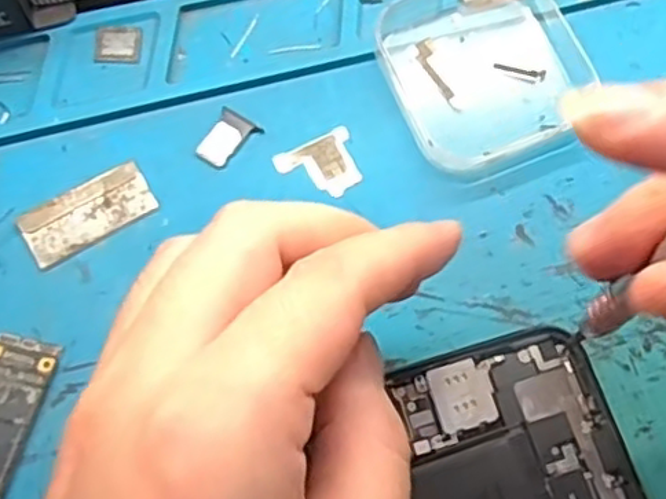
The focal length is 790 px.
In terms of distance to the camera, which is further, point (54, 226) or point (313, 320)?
point (54, 226)

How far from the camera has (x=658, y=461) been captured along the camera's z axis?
22.6 centimetres

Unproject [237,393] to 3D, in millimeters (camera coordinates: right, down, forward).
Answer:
(-16, 24, 140)

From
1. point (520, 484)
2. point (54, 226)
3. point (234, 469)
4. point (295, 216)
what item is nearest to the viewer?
point (234, 469)

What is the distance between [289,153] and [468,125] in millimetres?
60

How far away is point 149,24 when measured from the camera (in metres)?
0.263

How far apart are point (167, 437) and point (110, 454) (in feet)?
0.039

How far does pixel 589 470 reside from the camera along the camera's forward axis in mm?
220

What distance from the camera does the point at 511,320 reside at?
9.37 inches

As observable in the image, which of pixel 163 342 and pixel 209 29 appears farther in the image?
pixel 209 29

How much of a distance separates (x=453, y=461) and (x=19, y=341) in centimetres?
12.6

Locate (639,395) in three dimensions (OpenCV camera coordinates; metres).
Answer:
(0.089, 0.042, 0.231)

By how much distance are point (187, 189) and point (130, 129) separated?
0.028m

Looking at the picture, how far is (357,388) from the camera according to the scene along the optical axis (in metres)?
0.177

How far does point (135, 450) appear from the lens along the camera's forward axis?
13.8 centimetres

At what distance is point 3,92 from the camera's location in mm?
258

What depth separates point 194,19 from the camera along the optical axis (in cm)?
26.7

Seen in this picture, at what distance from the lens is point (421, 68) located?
259mm

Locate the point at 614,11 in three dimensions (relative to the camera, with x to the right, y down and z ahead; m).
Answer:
(0.102, -0.086, 0.273)

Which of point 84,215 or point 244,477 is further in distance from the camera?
point 84,215

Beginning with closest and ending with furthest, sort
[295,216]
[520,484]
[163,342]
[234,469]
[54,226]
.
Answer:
[234,469]
[163,342]
[295,216]
[520,484]
[54,226]

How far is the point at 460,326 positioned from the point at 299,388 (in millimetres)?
100

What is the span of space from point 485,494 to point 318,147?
0.375 feet
